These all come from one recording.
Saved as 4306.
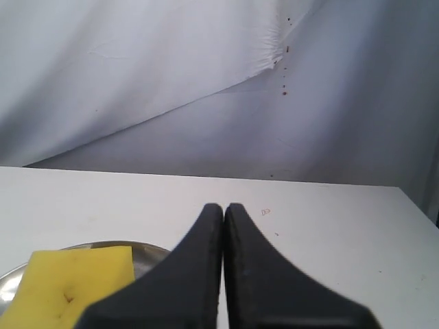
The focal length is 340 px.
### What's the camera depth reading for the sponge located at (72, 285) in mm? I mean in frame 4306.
336 millimeters

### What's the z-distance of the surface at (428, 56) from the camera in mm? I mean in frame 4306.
794 millimeters

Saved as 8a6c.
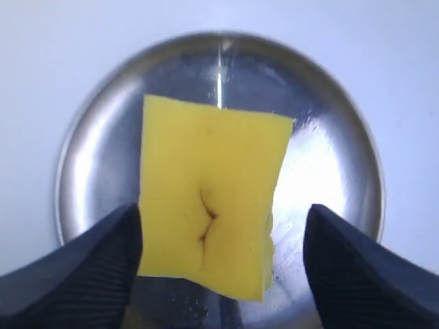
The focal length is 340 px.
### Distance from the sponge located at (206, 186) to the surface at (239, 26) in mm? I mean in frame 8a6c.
172 millimeters

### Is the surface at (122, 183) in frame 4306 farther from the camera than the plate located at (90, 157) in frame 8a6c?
Yep

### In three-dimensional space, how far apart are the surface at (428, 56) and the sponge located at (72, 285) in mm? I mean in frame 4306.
856 millimeters

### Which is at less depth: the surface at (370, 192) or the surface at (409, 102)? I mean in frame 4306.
The surface at (370, 192)

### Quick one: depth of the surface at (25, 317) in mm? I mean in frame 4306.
297 millimeters

